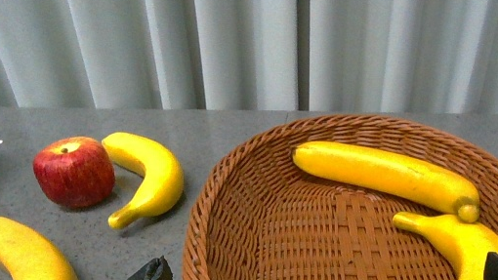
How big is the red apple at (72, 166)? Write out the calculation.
Real size ≈ 6.8 cm
Opposite edges: (64, 140), (85, 206)
Size in the image = √((85 − 64)² + (206 − 140)²) = 69 px
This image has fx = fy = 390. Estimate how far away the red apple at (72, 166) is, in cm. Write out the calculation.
Distance from the camera = focal length × real size ÷ size in the image = 390 × 6.8 ÷ 69 = 38.4 cm
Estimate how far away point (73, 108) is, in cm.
65.6
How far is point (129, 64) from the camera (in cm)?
63.9
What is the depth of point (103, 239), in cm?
35.1
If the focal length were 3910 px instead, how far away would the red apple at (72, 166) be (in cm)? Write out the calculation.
Distance from the camera = focal length × real size ÷ size in the image = 3910 × 6.8 ÷ 69 = 385.3 cm
